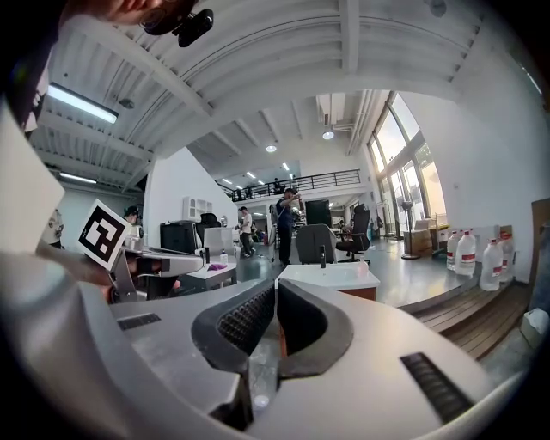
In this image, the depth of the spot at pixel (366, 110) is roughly 3269mm.
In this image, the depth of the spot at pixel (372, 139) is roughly 4396mm.
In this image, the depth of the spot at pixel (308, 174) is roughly 6861mm.
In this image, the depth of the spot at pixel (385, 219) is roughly 4311mm.
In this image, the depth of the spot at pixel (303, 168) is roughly 6974mm.
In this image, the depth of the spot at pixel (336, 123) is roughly 4919mm.
